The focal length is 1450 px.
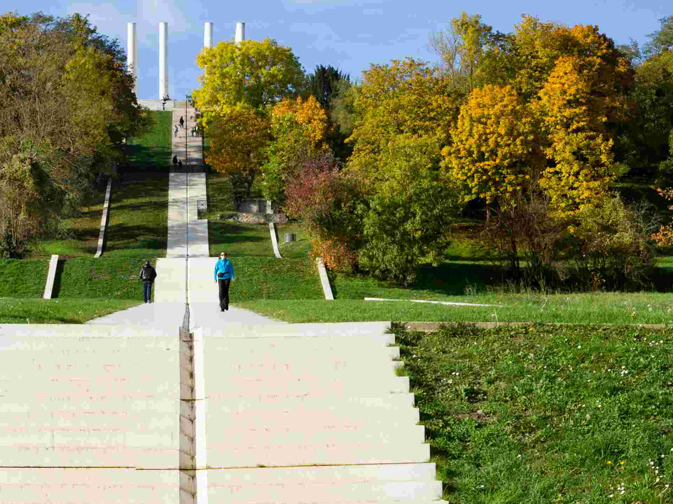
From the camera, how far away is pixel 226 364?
18688mm

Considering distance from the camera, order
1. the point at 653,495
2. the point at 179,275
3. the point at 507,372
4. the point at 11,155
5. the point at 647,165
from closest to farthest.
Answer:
the point at 653,495 → the point at 507,372 → the point at 179,275 → the point at 11,155 → the point at 647,165

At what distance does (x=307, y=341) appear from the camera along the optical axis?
19.4m

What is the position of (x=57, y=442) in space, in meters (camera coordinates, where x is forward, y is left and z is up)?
(16.33, 3.17, -2.16)

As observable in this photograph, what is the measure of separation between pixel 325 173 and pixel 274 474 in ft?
118

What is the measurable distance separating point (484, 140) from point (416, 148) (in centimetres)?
684

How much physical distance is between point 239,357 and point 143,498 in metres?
3.97

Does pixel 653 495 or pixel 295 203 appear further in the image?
pixel 295 203

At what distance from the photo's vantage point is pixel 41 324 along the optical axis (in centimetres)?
2019

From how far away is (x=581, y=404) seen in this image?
1749 centimetres

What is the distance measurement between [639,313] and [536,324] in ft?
7.85

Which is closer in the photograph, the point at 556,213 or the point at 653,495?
the point at 653,495

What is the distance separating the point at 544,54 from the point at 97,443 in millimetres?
52731

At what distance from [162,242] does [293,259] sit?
29.3 ft

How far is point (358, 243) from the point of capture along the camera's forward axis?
44.9m

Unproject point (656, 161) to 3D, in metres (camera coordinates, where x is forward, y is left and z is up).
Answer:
(69.20, -14.70, 4.24)

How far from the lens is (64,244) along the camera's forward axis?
176ft

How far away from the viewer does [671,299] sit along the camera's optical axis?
2795 cm

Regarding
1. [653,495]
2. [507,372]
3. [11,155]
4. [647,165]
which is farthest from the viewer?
[647,165]

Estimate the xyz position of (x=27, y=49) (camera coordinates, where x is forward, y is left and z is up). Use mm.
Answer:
(63881, 13890, 9059)

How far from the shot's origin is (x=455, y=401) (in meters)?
17.7

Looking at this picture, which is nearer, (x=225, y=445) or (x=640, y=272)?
(x=225, y=445)

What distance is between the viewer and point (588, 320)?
20.8 metres
